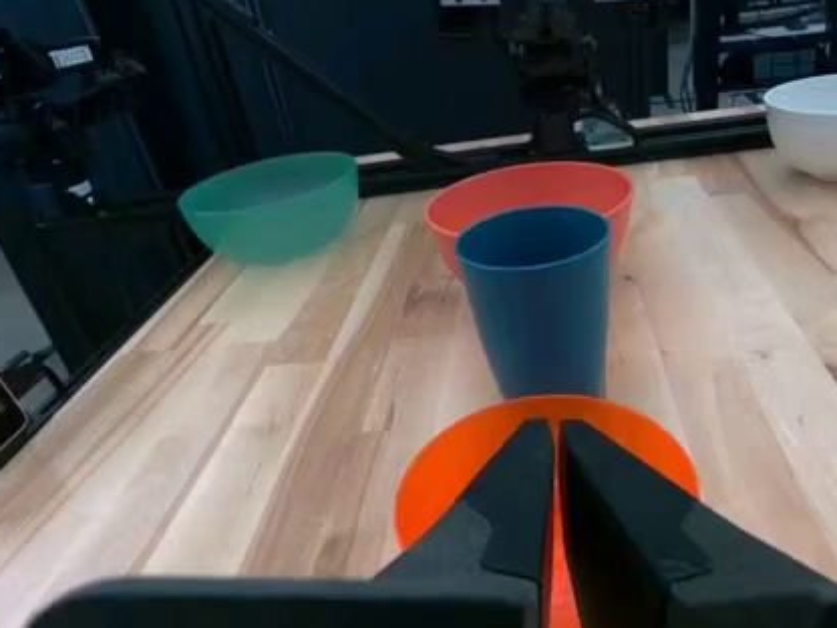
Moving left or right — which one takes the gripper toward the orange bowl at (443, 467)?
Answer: left
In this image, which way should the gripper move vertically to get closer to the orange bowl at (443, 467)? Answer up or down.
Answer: down
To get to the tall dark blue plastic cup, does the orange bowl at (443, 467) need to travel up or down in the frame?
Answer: up
